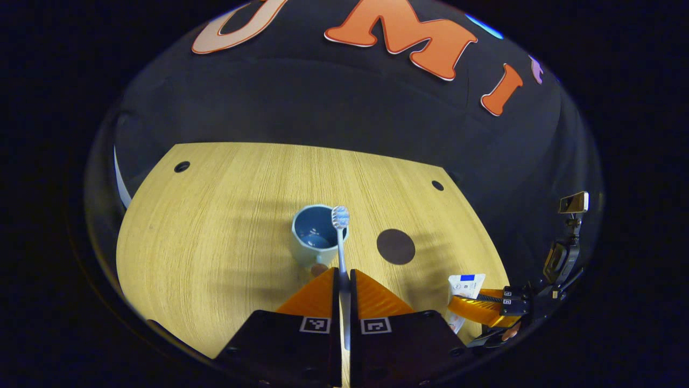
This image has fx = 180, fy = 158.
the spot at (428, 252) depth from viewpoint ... 38.9 centimeters
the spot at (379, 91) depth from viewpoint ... 37.7 centimeters
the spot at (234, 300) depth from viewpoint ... 20.4 centimeters
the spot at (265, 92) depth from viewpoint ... 33.1 centimeters
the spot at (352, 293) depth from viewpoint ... 9.9 centimeters
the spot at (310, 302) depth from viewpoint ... 8.3 centimeters
